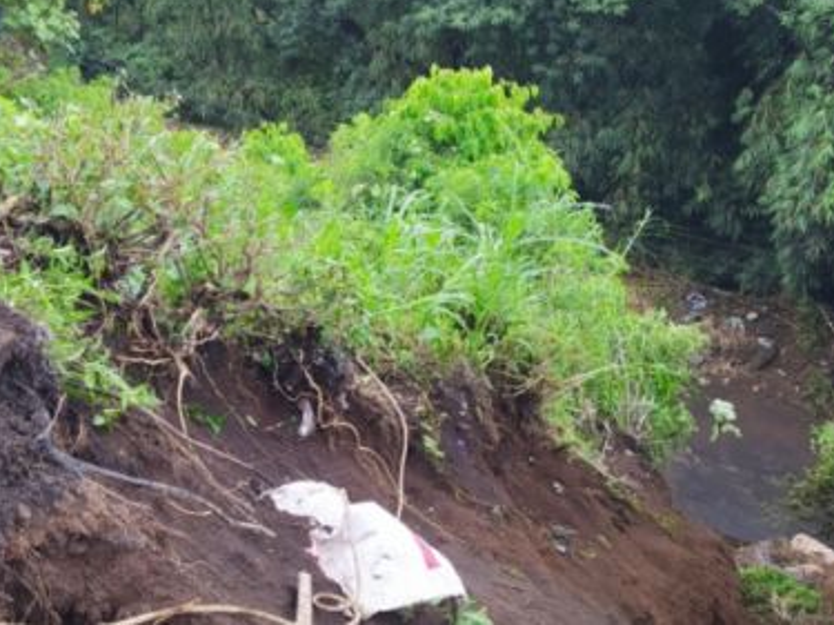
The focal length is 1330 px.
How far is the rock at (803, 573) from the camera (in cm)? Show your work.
Edges: (782, 568), (824, 574)
Real size: about 24.8 cm
Size in pixels = sqrt((824 - 782)^2 + (574 - 568)^2) = 42 px
Depth = focal length * real size / size in pixels = 1330 * 24.8 / 42 = 785.3 cm
